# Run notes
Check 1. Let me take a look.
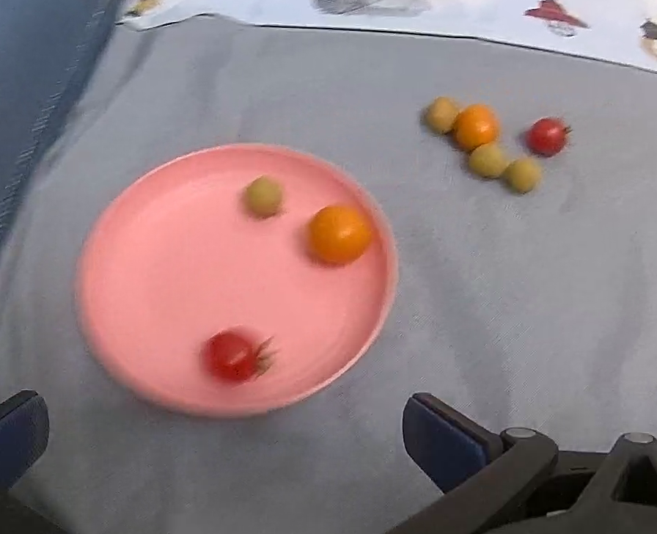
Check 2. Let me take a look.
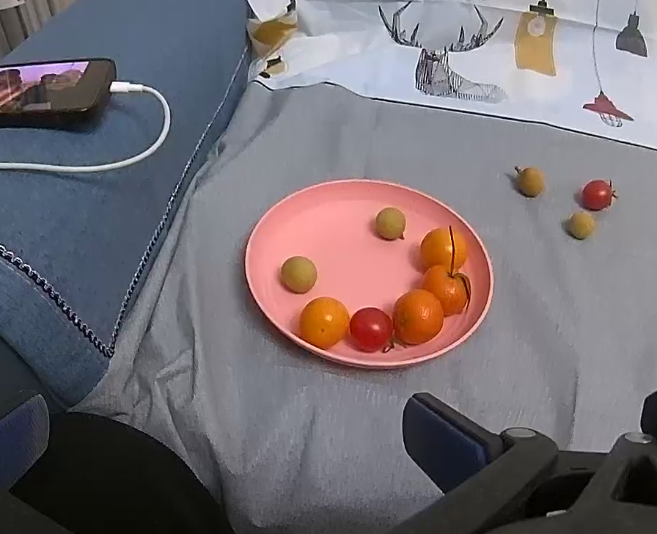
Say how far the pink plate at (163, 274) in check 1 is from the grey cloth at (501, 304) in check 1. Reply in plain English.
A string stretched from the pink plate at (163, 274) in check 1 to the grey cloth at (501, 304) in check 1 would measure 0.230 m.
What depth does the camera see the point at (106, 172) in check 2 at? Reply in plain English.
The camera sees the point at (106, 172) in check 2 at a depth of 0.342 m.
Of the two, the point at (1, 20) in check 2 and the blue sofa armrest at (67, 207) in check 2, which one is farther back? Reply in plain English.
Of the pair the point at (1, 20) in check 2 and the blue sofa armrest at (67, 207) in check 2, the one farther out is the point at (1, 20) in check 2.
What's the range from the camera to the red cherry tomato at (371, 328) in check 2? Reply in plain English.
The red cherry tomato at (371, 328) in check 2 is at a depth of 0.389 m.
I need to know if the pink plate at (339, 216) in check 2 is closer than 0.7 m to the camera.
yes
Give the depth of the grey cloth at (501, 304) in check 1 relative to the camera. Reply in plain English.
The grey cloth at (501, 304) in check 1 appears at a camera distance of 0.359 m.
